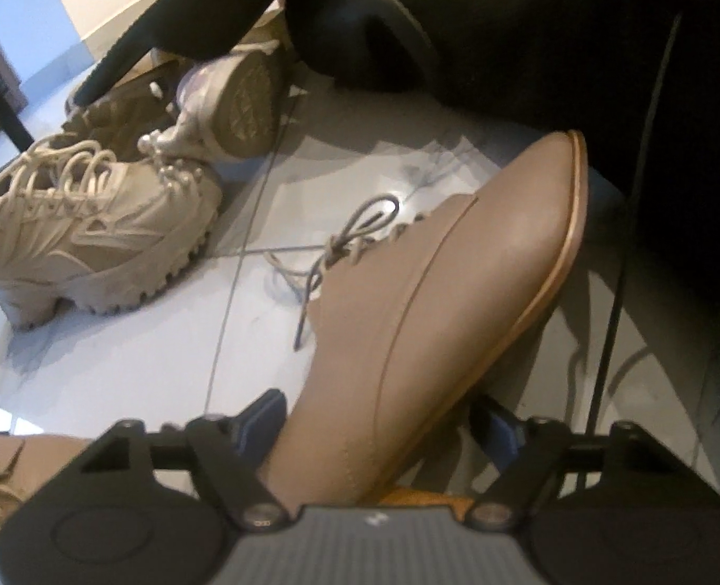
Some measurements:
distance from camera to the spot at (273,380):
19.3 centimeters
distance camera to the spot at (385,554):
4.9 centimeters
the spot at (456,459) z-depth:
15.6 centimeters
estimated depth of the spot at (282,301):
21.8 centimeters
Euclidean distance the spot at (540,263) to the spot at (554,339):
8.8 centimeters
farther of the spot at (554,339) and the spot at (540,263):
the spot at (554,339)
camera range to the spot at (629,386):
15.5 centimeters
